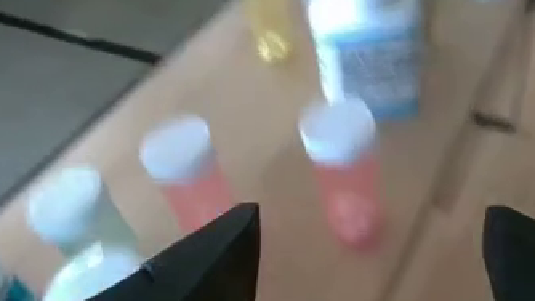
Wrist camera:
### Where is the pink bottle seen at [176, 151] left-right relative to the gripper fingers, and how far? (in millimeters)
67 mm to the left

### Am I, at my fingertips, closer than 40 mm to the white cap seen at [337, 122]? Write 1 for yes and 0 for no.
0

